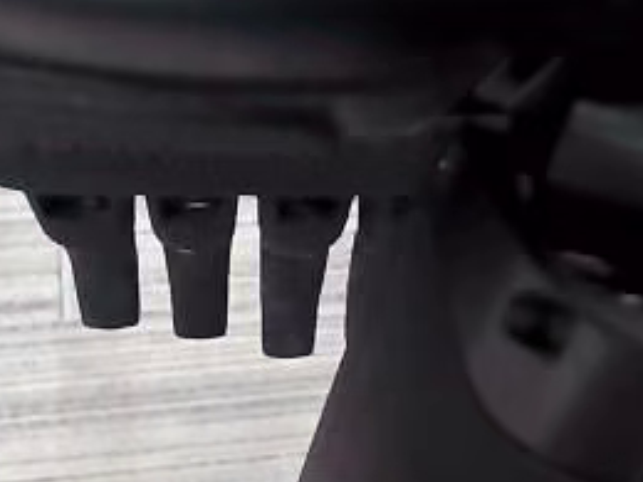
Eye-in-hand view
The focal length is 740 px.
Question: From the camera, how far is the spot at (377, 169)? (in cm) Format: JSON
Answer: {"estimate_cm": 6.8}

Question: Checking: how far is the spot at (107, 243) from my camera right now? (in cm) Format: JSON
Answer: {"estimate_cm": 12.4}

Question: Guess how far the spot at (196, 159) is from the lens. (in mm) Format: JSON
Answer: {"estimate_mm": 70}

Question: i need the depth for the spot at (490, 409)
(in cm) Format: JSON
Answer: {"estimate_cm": 6.3}

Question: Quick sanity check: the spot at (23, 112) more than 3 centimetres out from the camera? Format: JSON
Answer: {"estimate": true}

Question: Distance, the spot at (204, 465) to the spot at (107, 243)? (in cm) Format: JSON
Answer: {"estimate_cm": 51.0}

